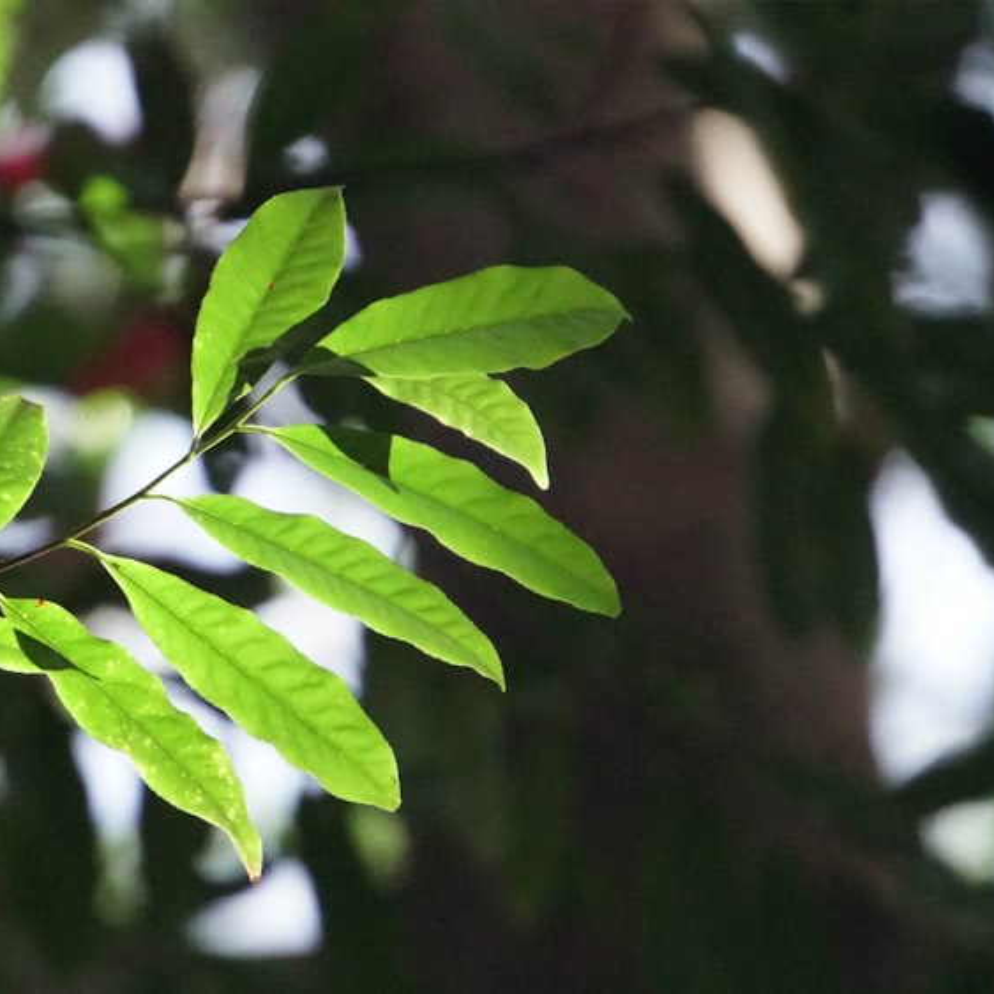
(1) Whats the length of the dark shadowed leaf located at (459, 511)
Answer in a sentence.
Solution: Judging from the image, the dark shadowed leaf located at (459, 511) is about 3.5 inches long.
